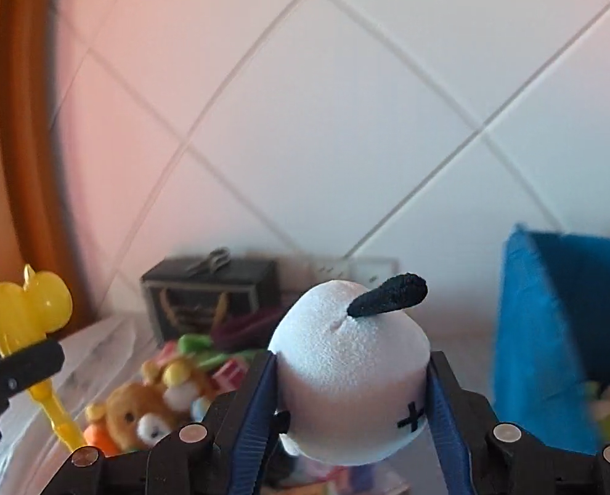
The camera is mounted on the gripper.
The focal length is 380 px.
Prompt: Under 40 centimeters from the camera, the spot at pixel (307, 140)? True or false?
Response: false

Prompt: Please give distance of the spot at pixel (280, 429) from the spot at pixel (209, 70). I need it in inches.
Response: 29.6 inches

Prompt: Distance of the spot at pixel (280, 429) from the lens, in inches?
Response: 4.1 inches

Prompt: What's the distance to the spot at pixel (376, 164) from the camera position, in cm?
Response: 68.1 centimeters

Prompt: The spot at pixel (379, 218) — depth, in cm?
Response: 71.2 centimeters

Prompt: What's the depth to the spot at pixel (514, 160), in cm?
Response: 60.4 centimeters

